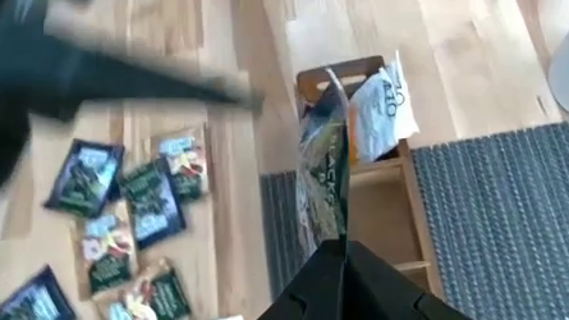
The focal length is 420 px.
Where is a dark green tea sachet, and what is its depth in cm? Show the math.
Position in the image: (85, 183)
Edge pixels: (76, 214), (94, 142)
Size in pixels = √((94 - 76)² + (214 - 142)²) = 74 px
True size ≈ 7.3 cm
Depth = focal length · true size / size in pixels = 420 · 7.3 / 74 = 41.4 cm
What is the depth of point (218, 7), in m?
0.446
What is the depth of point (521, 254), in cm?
31.8
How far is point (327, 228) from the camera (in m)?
0.110
